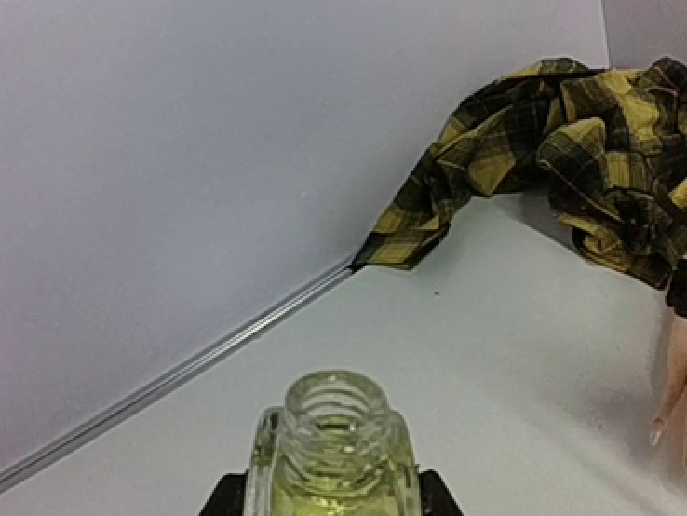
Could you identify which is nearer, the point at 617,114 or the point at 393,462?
the point at 393,462

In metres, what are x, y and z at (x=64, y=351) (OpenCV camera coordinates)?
(-0.287, 0.102, 0.612)

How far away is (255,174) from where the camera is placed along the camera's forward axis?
649mm

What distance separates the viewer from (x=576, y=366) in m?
0.512

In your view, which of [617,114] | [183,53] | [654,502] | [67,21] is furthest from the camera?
[617,114]

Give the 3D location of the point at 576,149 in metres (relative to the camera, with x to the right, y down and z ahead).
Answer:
(0.228, -0.101, 0.584)

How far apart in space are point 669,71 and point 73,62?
0.642 meters

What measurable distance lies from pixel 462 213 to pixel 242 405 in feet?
1.089

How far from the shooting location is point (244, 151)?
2.072 ft

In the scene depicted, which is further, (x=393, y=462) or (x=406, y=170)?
(x=406, y=170)

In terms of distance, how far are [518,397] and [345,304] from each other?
225 mm

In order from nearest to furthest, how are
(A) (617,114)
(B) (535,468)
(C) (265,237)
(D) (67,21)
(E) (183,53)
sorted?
(B) (535,468) → (D) (67,21) → (E) (183,53) → (A) (617,114) → (C) (265,237)

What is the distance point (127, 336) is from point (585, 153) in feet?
1.648

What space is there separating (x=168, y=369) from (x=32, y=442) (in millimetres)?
179

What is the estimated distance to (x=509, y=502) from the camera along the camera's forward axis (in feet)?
1.437

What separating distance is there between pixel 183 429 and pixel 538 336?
34.5 centimetres

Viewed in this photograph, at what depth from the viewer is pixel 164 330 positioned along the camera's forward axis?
666 mm

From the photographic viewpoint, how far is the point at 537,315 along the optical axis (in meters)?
0.571

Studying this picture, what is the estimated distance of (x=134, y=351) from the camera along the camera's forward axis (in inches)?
25.87

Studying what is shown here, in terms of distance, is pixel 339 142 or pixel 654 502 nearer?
pixel 654 502

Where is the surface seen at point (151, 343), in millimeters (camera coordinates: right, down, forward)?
(-206, 96, 665)

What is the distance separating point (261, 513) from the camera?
0.083 meters

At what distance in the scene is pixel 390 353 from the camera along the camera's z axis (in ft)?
1.954
